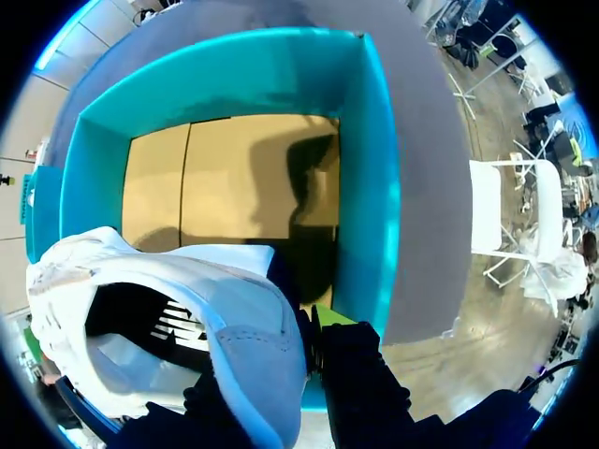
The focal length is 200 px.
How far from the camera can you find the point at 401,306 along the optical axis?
0.782 feet

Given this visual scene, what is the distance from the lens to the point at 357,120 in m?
0.151

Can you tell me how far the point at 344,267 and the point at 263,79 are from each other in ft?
0.700

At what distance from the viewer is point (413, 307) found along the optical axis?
0.238 meters

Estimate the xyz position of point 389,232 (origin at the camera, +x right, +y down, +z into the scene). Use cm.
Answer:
(4.9, 0.2, 9.9)

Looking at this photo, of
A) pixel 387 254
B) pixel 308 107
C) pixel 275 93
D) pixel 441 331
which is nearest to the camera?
pixel 387 254

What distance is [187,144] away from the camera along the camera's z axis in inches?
9.32

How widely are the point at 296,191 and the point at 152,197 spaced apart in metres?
0.221

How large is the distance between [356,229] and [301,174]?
109 millimetres

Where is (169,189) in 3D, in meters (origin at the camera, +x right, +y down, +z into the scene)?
(-0.185, -0.057, 0.239)

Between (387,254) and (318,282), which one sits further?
(318,282)

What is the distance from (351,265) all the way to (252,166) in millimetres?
166

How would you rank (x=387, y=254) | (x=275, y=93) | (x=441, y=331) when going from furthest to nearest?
(x=441, y=331) → (x=275, y=93) → (x=387, y=254)

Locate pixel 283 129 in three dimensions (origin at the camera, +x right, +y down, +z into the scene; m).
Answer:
(-0.019, -0.129, 0.233)

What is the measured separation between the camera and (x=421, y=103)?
224mm

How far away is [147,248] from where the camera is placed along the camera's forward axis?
243 millimetres

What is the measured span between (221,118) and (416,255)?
1.097 feet

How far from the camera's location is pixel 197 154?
0.777 ft

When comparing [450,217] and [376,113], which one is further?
[450,217]

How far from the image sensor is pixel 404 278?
0.777 feet

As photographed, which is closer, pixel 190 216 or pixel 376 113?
pixel 376 113

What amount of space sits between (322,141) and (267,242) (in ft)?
0.473

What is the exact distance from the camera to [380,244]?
0.349ft
